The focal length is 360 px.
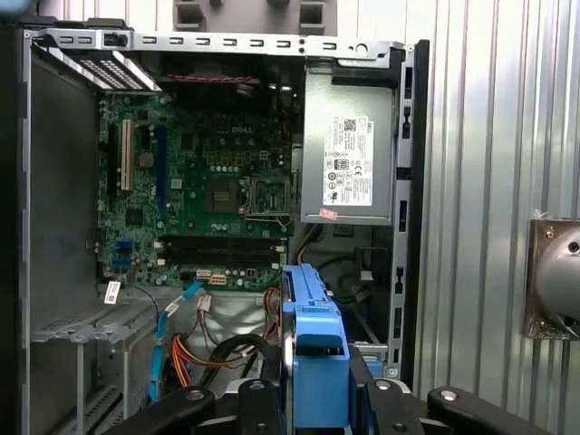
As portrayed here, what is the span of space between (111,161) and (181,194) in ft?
0.32

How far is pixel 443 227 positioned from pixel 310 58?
0.30 meters

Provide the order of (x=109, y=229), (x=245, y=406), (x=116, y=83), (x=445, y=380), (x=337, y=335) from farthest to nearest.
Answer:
1. (x=445, y=380)
2. (x=109, y=229)
3. (x=116, y=83)
4. (x=337, y=335)
5. (x=245, y=406)

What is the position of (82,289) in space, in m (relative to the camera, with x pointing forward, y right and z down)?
(0.423, -0.248, 0.080)

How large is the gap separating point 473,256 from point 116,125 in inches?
19.48

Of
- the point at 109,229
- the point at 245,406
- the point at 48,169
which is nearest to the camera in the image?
the point at 245,406

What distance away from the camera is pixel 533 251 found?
1.531 feet

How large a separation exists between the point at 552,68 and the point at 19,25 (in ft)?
1.98

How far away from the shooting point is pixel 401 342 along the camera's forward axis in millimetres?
307

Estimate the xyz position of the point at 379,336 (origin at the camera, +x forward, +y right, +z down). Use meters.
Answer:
(0.349, 0.087, 0.112)

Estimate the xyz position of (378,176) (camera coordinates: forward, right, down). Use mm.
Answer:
(311, 77, -40)

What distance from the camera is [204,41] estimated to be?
29.2 cm

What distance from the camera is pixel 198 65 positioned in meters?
0.30

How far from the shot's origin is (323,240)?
46.6cm

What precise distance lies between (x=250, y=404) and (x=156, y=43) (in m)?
0.29

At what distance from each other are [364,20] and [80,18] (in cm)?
37.0

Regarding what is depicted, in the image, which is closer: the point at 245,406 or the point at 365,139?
the point at 245,406

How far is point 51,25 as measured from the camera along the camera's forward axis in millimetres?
309

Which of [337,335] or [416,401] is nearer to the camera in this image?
[416,401]

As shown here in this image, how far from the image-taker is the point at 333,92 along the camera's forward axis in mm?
310

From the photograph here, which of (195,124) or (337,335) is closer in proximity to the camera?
(337,335)

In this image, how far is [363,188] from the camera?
312mm

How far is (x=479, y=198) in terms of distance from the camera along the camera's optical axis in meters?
0.47
